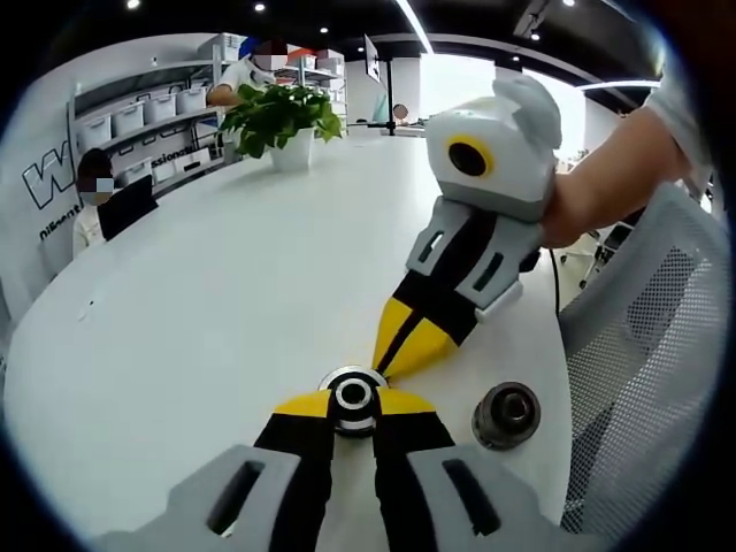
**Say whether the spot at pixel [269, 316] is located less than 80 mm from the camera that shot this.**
Nope.

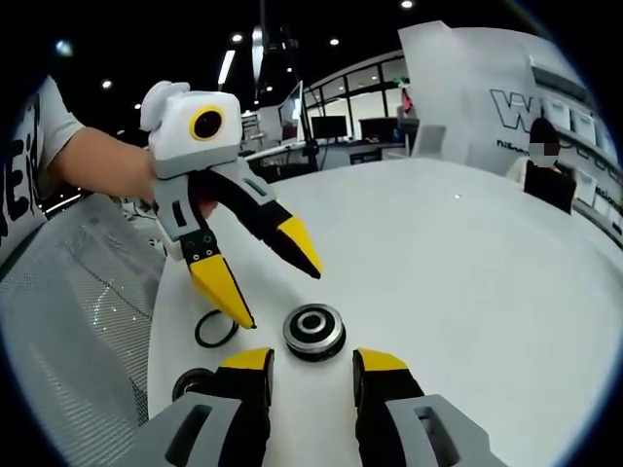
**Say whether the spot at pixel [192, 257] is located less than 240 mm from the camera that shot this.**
Yep.

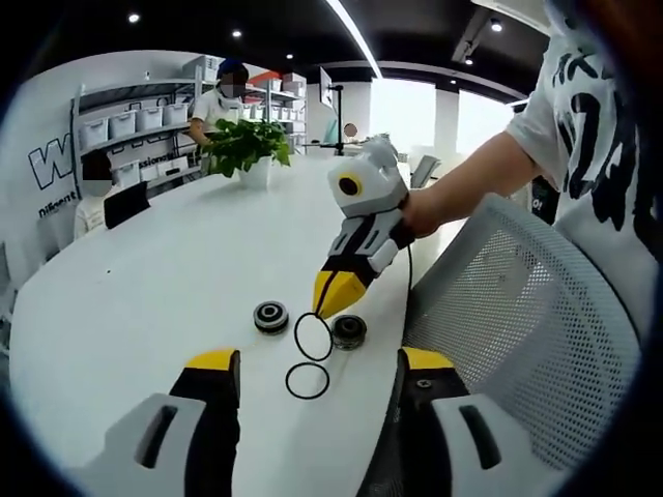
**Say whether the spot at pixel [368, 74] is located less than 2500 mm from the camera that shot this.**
Nope.

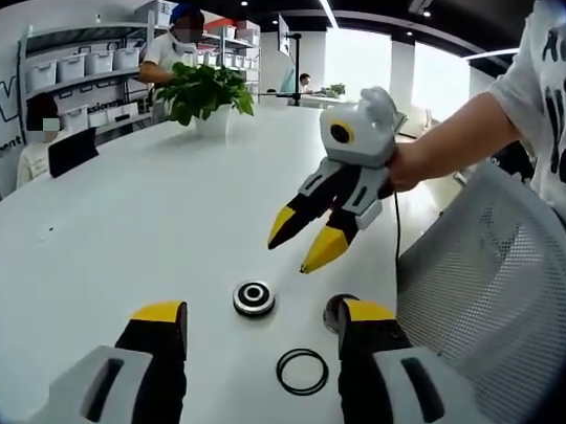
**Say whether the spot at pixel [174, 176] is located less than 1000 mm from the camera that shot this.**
Yep.

